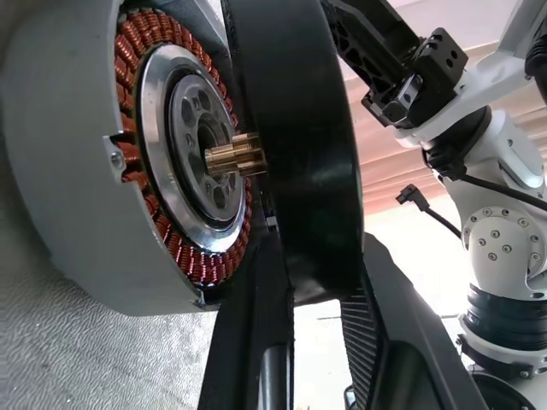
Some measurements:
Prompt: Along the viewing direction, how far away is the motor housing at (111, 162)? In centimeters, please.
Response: About 6.7 cm.

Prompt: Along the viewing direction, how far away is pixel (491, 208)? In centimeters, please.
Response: About 22.1 cm.

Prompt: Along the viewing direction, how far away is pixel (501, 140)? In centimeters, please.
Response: About 20.1 cm.

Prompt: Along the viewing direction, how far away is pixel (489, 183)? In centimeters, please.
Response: About 21.1 cm.

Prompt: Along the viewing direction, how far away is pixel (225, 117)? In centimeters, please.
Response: About 12.6 cm.

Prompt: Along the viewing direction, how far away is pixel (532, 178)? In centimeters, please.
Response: About 20.7 cm.

